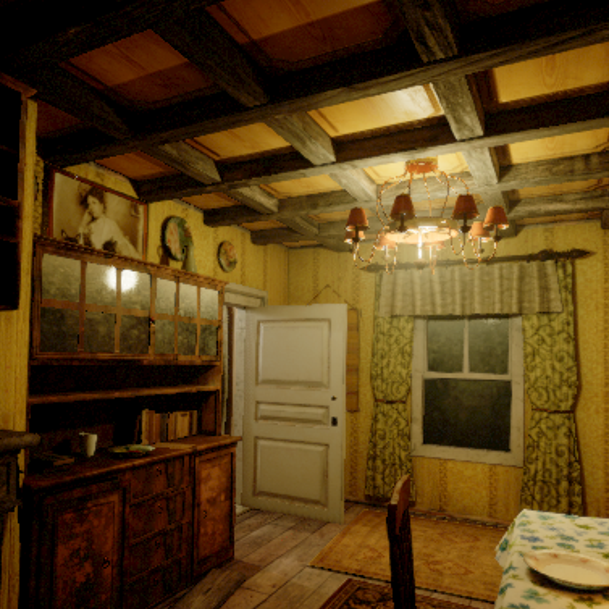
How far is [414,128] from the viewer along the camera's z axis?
122 inches

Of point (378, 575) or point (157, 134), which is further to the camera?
point (378, 575)

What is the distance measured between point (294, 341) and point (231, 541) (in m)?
2.02

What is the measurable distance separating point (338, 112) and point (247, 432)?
3.47m

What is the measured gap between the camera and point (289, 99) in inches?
98.5

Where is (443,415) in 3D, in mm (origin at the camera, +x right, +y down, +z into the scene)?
(1430, 1179, 5434)

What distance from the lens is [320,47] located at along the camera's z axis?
2.32 meters

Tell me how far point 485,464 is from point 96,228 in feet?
13.7

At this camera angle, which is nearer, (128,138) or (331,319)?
(128,138)

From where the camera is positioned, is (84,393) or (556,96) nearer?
(556,96)

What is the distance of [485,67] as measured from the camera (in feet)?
7.40

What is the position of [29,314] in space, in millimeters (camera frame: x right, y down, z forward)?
(-1413, 54, 2562)

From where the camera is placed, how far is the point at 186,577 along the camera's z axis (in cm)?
338

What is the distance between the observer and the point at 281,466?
510 centimetres

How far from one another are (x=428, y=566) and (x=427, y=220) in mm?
2604

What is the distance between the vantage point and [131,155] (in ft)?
11.4

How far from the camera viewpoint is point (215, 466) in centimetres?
375

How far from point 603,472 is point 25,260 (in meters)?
4.93

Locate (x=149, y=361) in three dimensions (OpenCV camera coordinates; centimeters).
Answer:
(-104, 38, 335)

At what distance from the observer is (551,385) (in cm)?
488

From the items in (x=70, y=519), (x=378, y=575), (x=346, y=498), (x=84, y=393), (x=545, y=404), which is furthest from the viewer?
(x=346, y=498)

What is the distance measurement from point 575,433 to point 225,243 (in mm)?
3710

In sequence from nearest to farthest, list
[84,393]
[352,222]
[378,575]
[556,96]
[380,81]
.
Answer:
[380,81] < [556,96] < [84,393] < [352,222] < [378,575]
